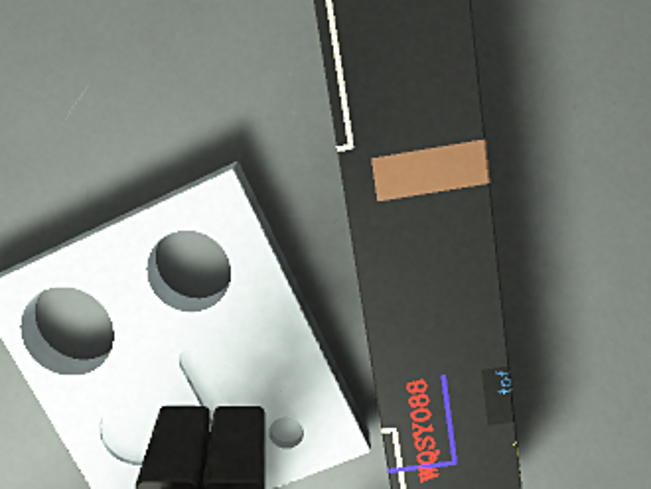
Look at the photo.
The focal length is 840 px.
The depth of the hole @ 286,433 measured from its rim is 0.6 centimetres.
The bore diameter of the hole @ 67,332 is 4.3 centimetres.
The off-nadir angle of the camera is 15°.
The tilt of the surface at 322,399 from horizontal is 0°.
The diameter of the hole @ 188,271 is 3.7 centimetres.
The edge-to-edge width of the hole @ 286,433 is 1.6 centimetres.
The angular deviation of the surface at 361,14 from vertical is 90°.
